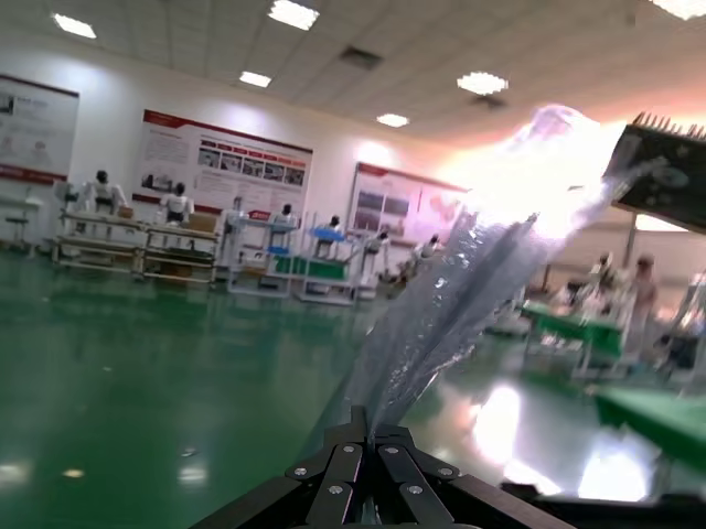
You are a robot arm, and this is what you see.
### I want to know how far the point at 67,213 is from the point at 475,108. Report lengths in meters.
Somewhere around 6.161 m.

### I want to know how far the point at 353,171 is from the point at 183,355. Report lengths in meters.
Somewhere around 5.339 m.

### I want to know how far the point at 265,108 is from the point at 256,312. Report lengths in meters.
Somewhere around 3.967 m.

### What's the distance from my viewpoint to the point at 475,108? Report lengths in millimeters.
It's roughly 6734 mm from the lens.

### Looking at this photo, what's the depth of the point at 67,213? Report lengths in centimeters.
Roughly 591.7 cm from the viewpoint.

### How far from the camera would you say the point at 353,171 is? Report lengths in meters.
About 7.969 m from the camera.

